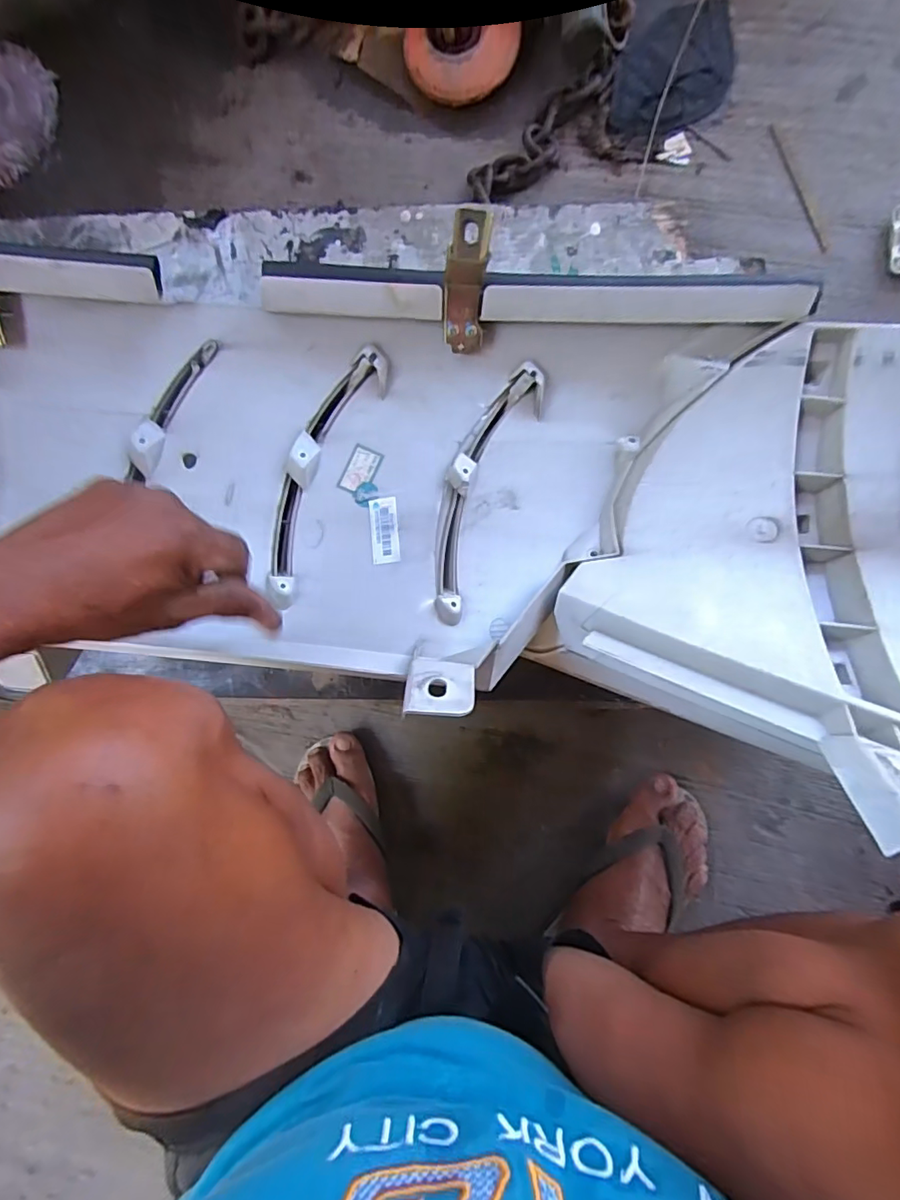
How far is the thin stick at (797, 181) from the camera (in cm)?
51.8
